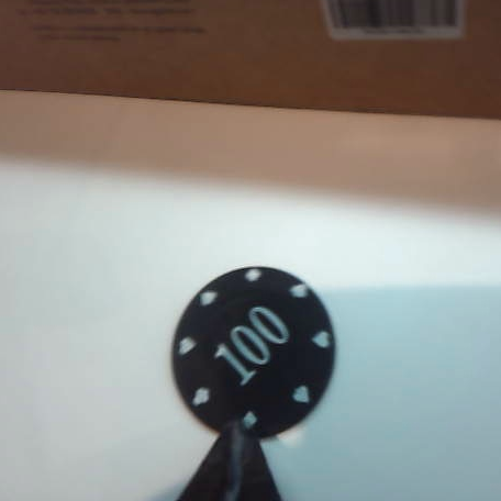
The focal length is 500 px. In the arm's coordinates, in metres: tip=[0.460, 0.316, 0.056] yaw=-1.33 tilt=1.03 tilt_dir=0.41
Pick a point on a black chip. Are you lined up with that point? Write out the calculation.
Black chip: pixel (253, 349)
Spot straight below the gripper: (260, 436)
Gap right in the image ≈ -0.002 m
Gap up in the image ≈ 0.017 m
Image right, in the arm's axes = (cos(yaw), sin(yaw)) = (cos(-1.33), sin(-1.33)) = (0.238, -0.971)
Image up, in the arm's axes = (-sin(yaw), cos(yaw)) = (0.971, 0.238)
Move = gap right × image right + gap up × image up = -0.002 × (0.238, -0.971) + 0.017 × (0.971, 0.238) = (0.016, 0.006) m
New position = tip + move = (0.460, 0.316) + (0.016, 0.006) = (0.476, 0.322) m
Distance to move = √(0.016² + 0.006²) = 0.017 m
Lined up (within 0.02 m)? 0.017 < 0.02, so yes
